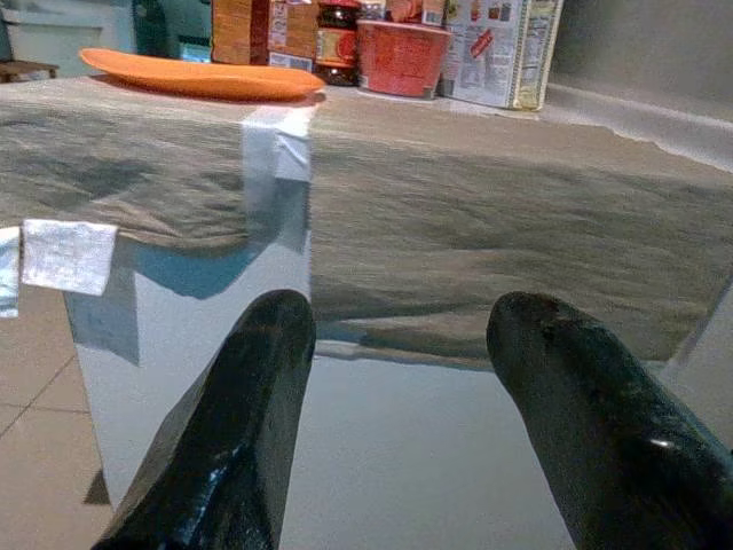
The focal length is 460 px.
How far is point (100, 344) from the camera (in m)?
0.407
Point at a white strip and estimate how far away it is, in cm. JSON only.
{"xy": [67, 254], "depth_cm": 33.6}
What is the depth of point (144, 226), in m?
0.327
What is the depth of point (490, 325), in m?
0.104
